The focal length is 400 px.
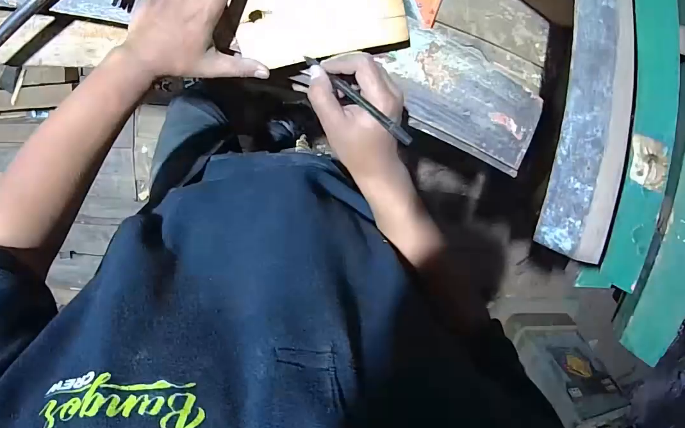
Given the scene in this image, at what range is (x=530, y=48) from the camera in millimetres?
498

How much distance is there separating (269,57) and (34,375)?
339 mm

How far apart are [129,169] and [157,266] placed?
1153 millimetres

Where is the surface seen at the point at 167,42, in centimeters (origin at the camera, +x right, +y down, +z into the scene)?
(-15.2, -16.2, 31.3)

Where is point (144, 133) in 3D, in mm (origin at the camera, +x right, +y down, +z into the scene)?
(-649, -282, 1182)

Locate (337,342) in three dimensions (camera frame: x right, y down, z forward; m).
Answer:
(-0.001, 0.068, 0.204)

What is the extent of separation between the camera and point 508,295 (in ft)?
5.510

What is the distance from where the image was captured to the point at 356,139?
0.347 meters

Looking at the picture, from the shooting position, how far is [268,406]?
0.157 m

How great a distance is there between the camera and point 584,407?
124.3 centimetres

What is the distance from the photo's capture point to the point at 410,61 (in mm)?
416

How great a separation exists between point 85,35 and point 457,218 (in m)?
1.386

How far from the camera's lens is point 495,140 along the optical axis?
0.479 m

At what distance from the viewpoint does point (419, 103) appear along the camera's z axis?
1.444 feet

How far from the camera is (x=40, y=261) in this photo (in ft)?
0.788

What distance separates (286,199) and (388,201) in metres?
0.105
